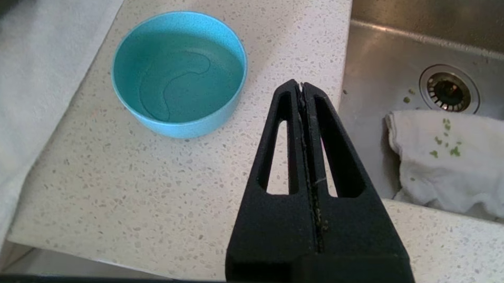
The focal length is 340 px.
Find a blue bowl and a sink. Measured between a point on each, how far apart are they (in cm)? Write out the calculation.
Blue bowl: at (179, 72), depth ≈ 33.9 cm
Sink: at (456, 12), depth ≈ 62.7 cm
Gap in the image plane ≈ 45.9 cm
Depth gap = 62.7 − 33.9 = 28.8 cm
Total distance = √(gap in the image plane² + depth gap²) = √(45.9² + 28.8²) = 54.2 cm
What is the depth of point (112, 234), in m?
0.278
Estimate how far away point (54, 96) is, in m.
0.321
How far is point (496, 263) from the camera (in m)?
0.301
